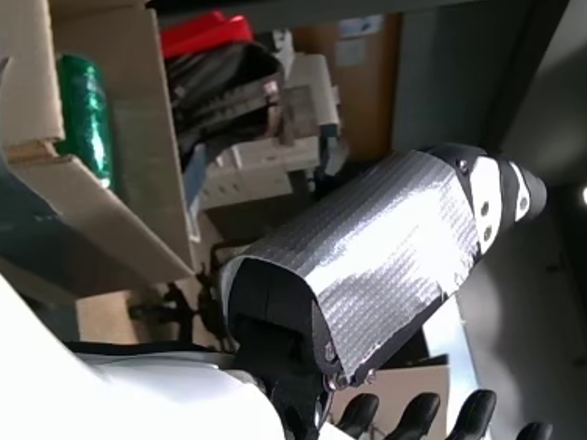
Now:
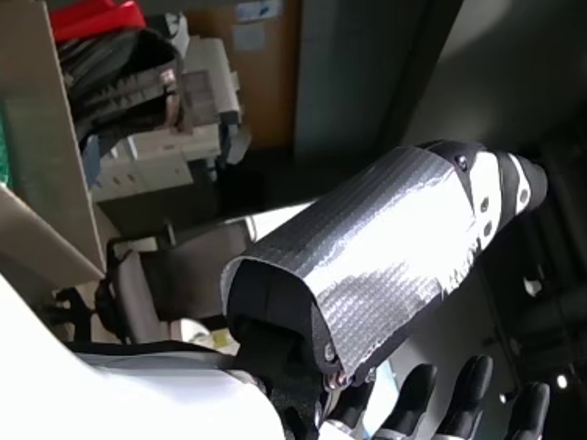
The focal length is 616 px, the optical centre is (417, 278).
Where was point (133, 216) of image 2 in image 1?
[236, 223]
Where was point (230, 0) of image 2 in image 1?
[333, 17]
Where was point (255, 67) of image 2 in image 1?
[355, 82]
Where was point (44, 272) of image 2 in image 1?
[138, 268]
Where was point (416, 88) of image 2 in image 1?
[512, 101]
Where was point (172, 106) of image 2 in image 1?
[273, 117]
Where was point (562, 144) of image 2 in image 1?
out of view
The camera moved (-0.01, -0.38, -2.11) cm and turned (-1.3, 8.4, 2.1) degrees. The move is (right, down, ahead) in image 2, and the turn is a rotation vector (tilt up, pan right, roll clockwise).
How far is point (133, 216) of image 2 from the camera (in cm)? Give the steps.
Same point in image 1: (236, 223)
Lens distortion: small
With the camera's turn undone = (236, 223) rotated by (1.3, -8.4, -2.1) degrees = (130, 214)
Parallax in x = 130 - 133 = -3 px, too small to triangulate
Estimated depth: about 424.4 cm
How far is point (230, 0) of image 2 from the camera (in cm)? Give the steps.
Same point in image 1: (333, 17)
Lens distortion: small
With the camera's turn undone = (333, 17) rotated by (1.3, -8.4, -2.1) degrees = (227, -4)
Parallax in y = -4 - 0 = -4 px, too small to triangulate
Estimated depth: about 257.6 cm
